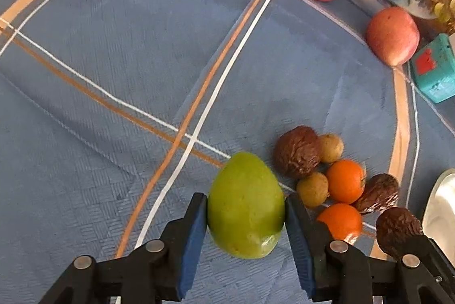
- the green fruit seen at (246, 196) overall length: 5.1 cm
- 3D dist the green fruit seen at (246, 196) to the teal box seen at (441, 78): 33.7 cm
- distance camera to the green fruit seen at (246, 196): 10.6 cm
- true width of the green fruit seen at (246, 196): 3.6 cm
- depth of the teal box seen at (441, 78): 26.2 cm
